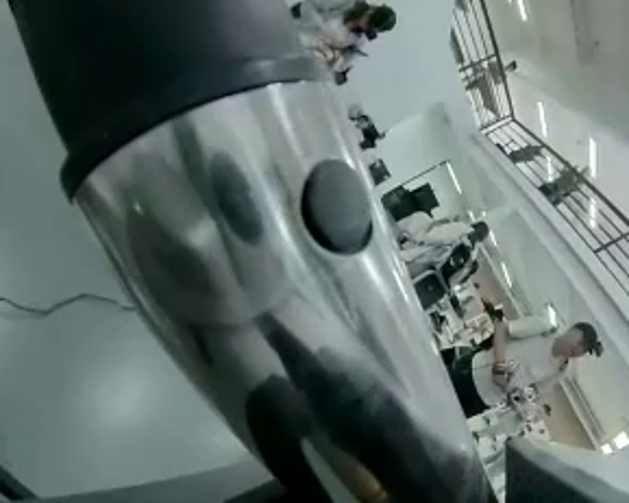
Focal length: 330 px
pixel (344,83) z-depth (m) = 4.41
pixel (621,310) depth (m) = 2.72
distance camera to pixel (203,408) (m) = 1.38
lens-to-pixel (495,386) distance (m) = 1.89
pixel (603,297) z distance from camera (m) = 3.00
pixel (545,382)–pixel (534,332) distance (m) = 0.37
